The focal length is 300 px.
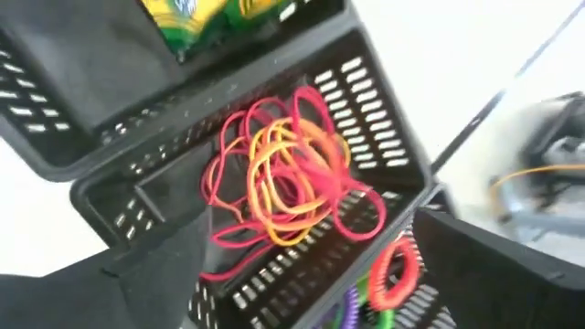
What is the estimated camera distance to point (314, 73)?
0.622 feet

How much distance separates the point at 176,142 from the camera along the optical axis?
0.135 metres

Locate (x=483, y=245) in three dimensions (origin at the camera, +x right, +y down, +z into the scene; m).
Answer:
(0.049, 0.020, 0.074)

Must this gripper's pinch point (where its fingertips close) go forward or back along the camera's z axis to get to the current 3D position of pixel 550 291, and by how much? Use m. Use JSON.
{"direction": "back", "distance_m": 0.052}

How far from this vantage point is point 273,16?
0.167 meters

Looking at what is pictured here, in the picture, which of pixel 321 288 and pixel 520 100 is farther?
pixel 520 100

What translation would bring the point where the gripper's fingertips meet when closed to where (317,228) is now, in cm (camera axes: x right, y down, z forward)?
(0.8, 2.2, 8.4)

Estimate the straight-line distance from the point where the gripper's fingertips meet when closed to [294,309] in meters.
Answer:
0.069

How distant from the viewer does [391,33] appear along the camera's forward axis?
0.381 metres

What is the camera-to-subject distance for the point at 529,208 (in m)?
2.224

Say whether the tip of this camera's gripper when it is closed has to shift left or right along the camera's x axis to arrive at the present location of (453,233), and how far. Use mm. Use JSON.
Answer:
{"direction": "right", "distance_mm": 36}

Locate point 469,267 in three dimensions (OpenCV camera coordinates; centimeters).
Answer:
(4.8, 2.7, 7.8)

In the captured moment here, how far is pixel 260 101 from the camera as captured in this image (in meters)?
0.176

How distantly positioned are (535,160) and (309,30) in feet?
8.775

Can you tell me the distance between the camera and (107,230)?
0.347ft

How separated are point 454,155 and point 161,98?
195.2 cm

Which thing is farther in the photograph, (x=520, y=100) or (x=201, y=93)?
(x=520, y=100)

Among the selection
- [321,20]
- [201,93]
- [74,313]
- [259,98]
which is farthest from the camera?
[259,98]

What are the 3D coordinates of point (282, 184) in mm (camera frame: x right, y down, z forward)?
(-4, 11, 186)

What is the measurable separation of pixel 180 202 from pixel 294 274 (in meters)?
0.076

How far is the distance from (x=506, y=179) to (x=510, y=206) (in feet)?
0.684

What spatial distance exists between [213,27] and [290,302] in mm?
141

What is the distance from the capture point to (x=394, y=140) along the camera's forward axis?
182 millimetres

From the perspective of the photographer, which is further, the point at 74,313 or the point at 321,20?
the point at 321,20

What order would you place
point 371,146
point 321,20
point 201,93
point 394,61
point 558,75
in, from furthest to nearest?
1. point 558,75
2. point 394,61
3. point 371,146
4. point 321,20
5. point 201,93

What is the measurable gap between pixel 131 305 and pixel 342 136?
0.557 ft

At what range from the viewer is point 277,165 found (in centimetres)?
17.7
